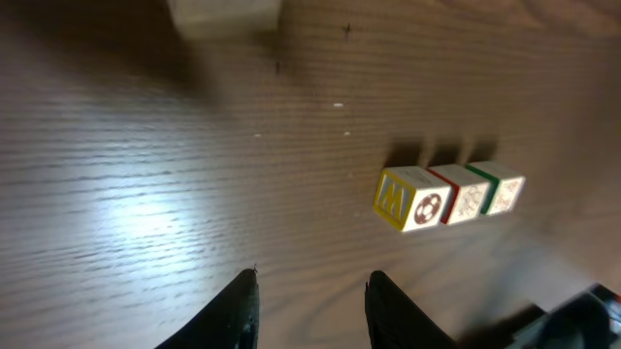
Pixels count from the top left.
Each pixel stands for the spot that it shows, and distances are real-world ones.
> What is the direct line distance between the point at (431, 169) and the point at (406, 328)? Answer in a sentence.
The point at (431, 169) and the point at (406, 328) sit about 6.6 inches from each other.
> Find the distance between the point at (282, 175) and the camera. Answer in a sentence.
The point at (282, 175) has a depth from the camera of 6.4 inches.
> If you measured from the camera, would the point at (406, 328) or the point at (170, 325) be closer? Answer in a sentence.
Between the point at (406, 328) and the point at (170, 325), the one more in the foreground is the point at (406, 328).
> Let me know whether the point at (408, 269) is farther from the camera than 20 inches. Reply YES or NO.
NO
> Estimate the distance from the camera to the point at (542, 333). Answer in a sentence.
The camera is separated from the point at (542, 333) by 20.2 inches.
> what depth is the point at (469, 259) at
Answer in a sentence.
In camera coordinates, the point at (469, 259) has a depth of 12.5 inches.
